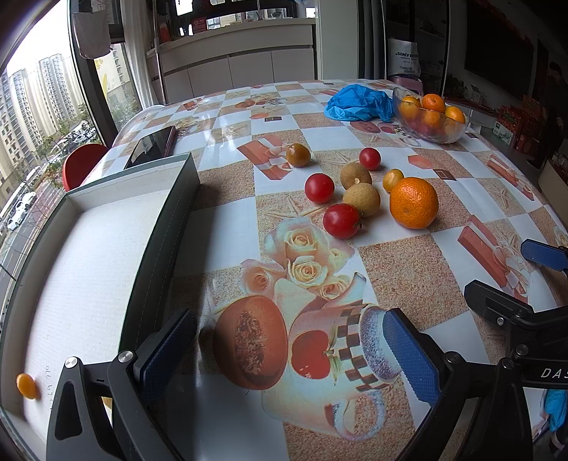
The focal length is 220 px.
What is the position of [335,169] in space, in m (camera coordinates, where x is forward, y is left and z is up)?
(0.207, -0.050, 0.059)

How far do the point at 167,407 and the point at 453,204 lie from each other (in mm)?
267

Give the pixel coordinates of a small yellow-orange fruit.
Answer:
(393,180)

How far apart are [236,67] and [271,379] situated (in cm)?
166.9

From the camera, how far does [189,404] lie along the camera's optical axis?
83 millimetres

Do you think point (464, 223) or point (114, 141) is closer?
point (464, 223)

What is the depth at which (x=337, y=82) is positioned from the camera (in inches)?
19.83

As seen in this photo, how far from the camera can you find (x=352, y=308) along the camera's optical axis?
11.6 cm

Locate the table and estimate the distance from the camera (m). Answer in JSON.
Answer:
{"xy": [221, 233], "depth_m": 0.163}

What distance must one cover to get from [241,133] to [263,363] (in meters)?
0.279

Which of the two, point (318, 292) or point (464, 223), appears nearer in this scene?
point (318, 292)

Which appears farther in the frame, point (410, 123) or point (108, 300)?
point (410, 123)

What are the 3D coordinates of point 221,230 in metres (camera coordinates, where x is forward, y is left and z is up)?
(0.165, 0.047, 0.000)

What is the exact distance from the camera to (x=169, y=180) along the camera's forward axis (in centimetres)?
20.4

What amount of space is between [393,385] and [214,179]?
22.4 centimetres

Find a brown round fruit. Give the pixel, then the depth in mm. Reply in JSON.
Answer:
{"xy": [362, 199], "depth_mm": 147}

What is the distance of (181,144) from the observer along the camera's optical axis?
295 mm

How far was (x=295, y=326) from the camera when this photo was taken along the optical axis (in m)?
0.112

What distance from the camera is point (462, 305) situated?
10.4 cm

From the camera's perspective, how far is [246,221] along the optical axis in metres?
0.168
